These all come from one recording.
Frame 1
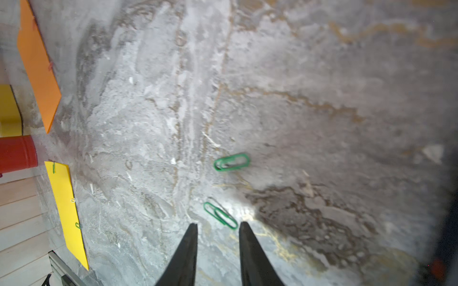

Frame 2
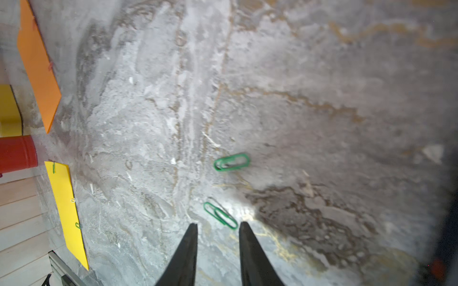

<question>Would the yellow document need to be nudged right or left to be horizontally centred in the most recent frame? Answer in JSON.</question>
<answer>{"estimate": "right"}</answer>
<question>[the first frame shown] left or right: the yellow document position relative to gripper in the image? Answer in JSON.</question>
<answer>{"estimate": "left"}</answer>
